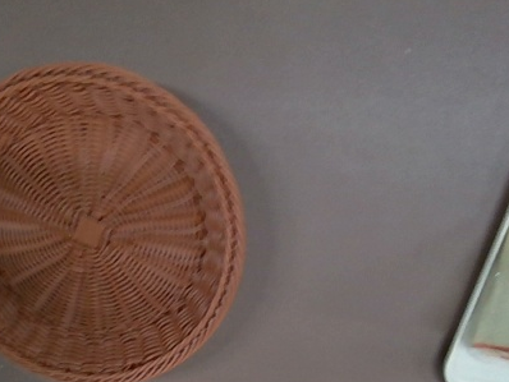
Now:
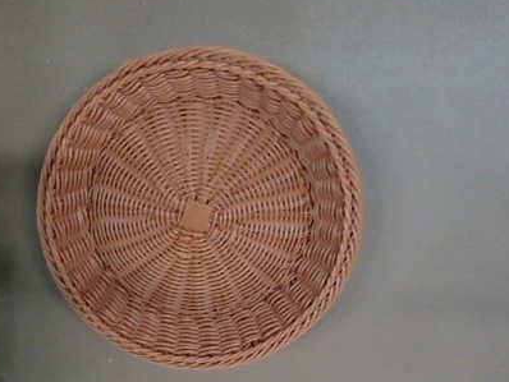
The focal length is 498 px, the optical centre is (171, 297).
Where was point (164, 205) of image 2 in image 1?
[58, 216]
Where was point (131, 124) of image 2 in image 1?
[32, 132]
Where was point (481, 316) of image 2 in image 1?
[367, 365]
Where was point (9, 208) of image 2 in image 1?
out of view
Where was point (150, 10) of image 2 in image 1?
[60, 22]
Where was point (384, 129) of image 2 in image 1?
[281, 168]
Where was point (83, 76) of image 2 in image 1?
out of view
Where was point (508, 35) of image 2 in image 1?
[400, 93]
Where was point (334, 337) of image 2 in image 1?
[223, 370]
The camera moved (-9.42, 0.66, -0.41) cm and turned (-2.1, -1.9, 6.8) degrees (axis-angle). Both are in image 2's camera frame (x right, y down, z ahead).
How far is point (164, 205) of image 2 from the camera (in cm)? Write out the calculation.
Same point in image 1: (58, 216)
Lens distortion: small
Corrected for the turn = (58, 216) rotated by (2.1, 1.9, -6.8) degrees = (65, 211)
Disparity in x = 65 − 164 = -99 px
Pixels from centre = 65 − 171 = -106 px
Depth = (focal length × move right − pixels from centre × move ahead) / disparity = (498 × (-9.42) − (-106) × (-0.41)) / (-99) = (-4691.16 − 43.46) / (-99) = -4734.62 / (-99) = 47.8 cm
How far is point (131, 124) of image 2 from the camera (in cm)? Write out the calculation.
Same point in image 1: (32, 132)
Lens distortion: small
Corrected for the turn = (32, 132) rotated by (2.1, 1.9, -6.8) degrees = (28, 130)
Disparity in x = 28 − 131 = -103 px
Pixels from centre = 28 − 171 = -143 px
Depth = (focal length × move right − pixels from centre × move ahead) / disparity = (498 × (-9.42) − (-143) × (-0.41)) / (-103) = (-4691.16 − 58.63) / (-103) = -4749.79 / (-103) = 46.1 cm
